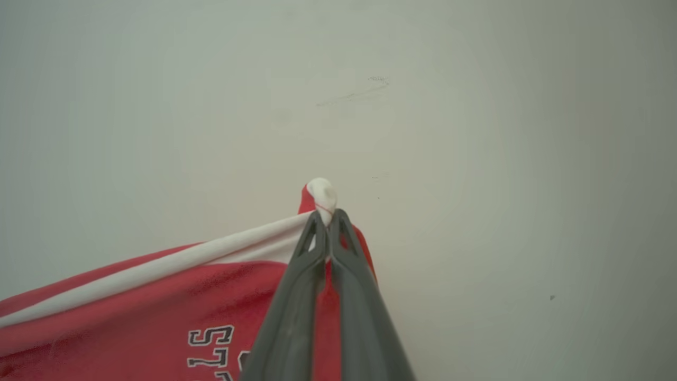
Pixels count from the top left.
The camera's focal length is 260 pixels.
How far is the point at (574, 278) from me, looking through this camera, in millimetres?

Maybe 257mm.

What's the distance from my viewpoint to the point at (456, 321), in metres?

Roughly 0.260m from the viewpoint.

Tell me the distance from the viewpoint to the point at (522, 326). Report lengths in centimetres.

Roughly 25.9cm from the viewpoint.

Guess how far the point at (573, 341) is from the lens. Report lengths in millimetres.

Maybe 259mm.

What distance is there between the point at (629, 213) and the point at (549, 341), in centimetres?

~15.6cm

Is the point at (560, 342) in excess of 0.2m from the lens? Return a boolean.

true

